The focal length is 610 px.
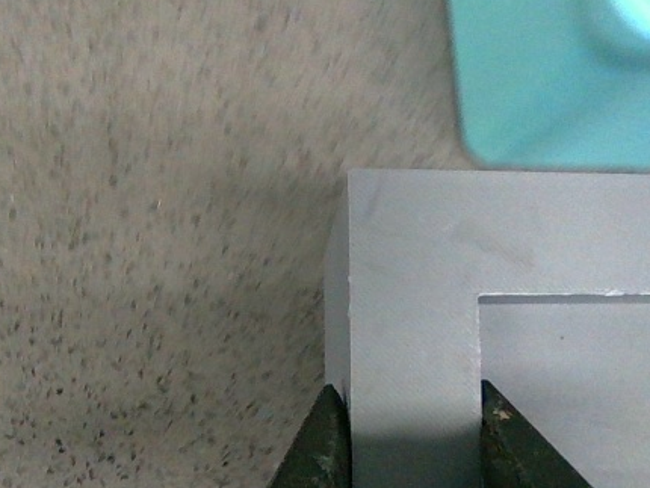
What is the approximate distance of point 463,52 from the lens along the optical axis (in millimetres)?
220

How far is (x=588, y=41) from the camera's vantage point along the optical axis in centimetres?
14.4

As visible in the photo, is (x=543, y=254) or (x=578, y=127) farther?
(x=578, y=127)

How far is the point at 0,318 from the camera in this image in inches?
7.40

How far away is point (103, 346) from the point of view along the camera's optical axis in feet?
0.625

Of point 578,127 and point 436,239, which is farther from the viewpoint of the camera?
point 578,127

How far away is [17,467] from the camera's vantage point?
0.177 meters

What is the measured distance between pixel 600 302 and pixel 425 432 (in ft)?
0.140

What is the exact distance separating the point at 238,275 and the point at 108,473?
0.074 metres

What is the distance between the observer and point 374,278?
89 millimetres

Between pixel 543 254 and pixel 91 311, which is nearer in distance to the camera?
pixel 543 254

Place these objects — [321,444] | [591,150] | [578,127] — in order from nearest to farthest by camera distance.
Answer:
[321,444] < [578,127] < [591,150]

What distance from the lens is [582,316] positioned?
0.341 feet

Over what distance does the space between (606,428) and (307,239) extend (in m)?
0.128

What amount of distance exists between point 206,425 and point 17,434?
0.056m

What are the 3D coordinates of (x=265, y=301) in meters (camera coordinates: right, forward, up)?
(-0.020, 0.203, -0.020)

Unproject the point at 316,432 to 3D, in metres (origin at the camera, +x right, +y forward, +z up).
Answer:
(-0.001, 0.084, -0.027)

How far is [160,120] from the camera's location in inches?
8.43

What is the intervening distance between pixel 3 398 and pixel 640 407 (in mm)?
173

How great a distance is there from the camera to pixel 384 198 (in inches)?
3.64

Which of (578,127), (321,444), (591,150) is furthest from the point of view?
(591,150)

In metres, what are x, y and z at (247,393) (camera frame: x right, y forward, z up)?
(-0.025, 0.194, -0.049)

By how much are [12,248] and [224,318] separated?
0.229 feet
